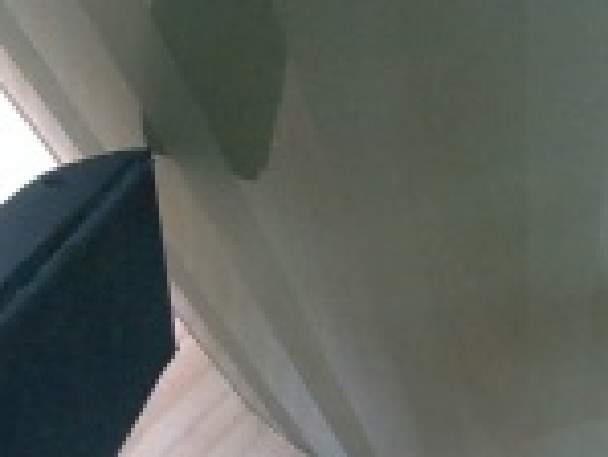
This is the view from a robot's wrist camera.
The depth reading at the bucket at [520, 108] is 8.7cm.
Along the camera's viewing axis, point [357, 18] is 8.2cm out.
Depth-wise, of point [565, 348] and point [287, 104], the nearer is point [287, 104].
